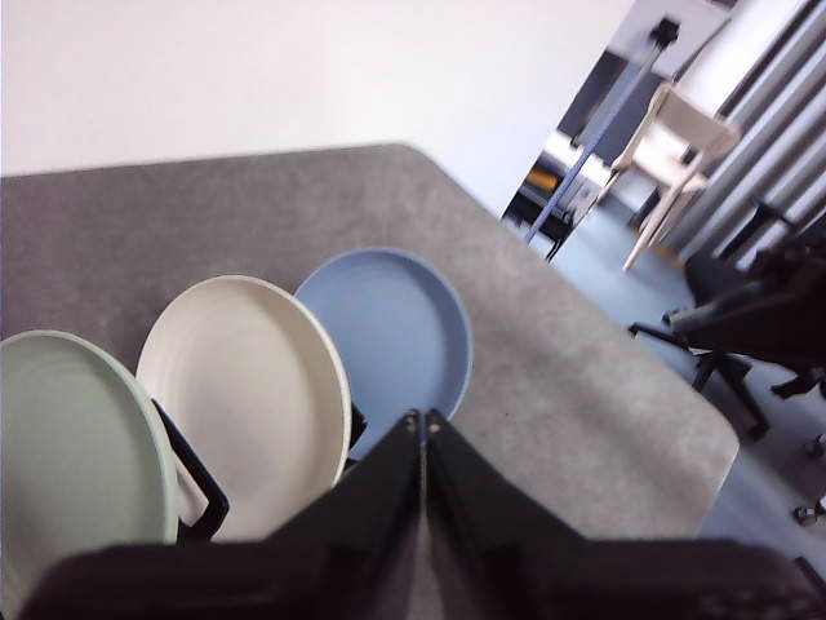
How far away along the pointing direction is the blue plate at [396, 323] from the gripper fingertips (millimetres)? Just the number. 398
Which way is the blue plate, left or right of the gripper jaws? left
